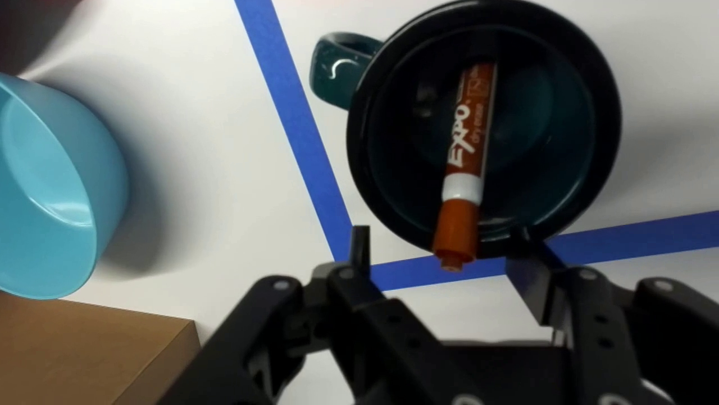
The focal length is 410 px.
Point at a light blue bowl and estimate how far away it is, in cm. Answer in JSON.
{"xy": [101, 186], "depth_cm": 27.6}
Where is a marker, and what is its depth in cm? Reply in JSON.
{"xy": [471, 130], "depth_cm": 18.2}
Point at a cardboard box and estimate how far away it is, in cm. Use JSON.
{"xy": [83, 360], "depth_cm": 33.6}
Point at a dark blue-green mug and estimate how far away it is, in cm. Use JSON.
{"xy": [607, 107], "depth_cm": 14.4}
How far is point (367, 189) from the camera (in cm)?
17.6
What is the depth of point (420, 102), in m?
0.222
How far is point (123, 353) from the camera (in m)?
0.344
